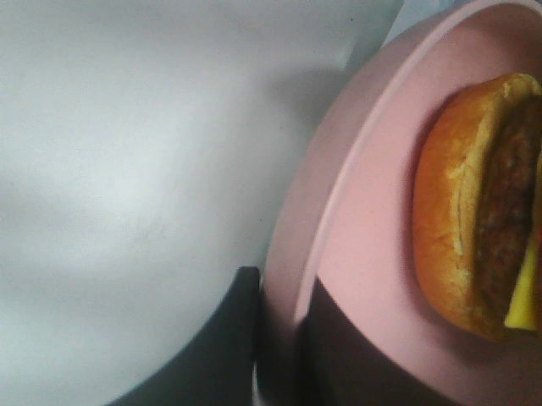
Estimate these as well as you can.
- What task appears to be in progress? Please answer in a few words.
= Gripping the pink dish's rim
- i need the depth for pixel (312,59)
Report lengths in cm.
= 21.9
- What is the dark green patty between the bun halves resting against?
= The patty is brown rather than dark green, and it rests against the bun.
- The pink plate seen at (372,229) or pixel (135,223): which one is farther away from the camera?
= pixel (135,223)
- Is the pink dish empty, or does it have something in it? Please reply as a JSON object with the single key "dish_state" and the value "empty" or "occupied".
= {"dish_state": "occupied"}
